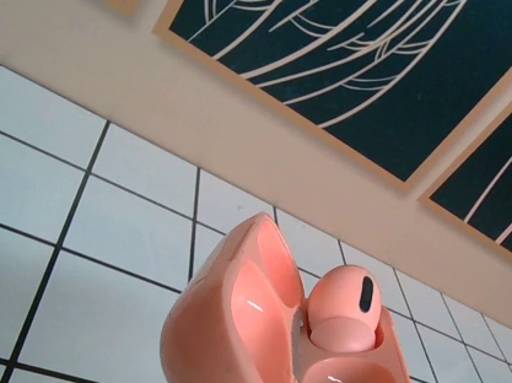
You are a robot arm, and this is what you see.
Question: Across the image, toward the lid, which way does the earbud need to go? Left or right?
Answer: Left

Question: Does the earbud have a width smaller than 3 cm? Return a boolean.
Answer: True

